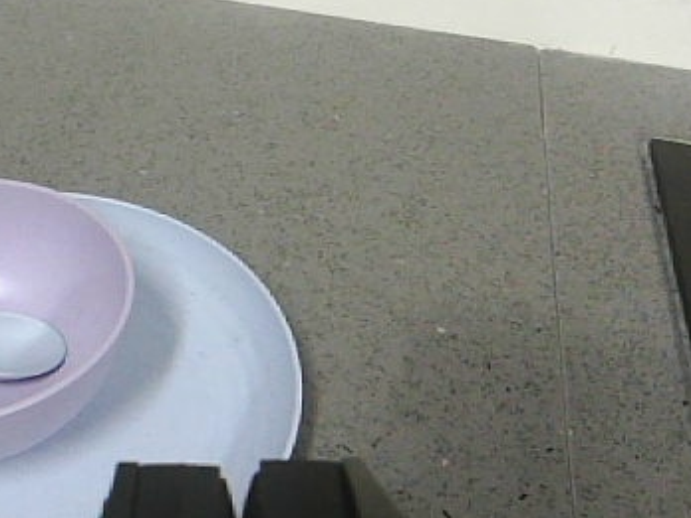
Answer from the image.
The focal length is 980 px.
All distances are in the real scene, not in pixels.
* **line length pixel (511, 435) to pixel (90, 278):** 0.18 metres
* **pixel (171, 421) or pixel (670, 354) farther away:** pixel (670, 354)
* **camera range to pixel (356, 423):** 0.40 metres
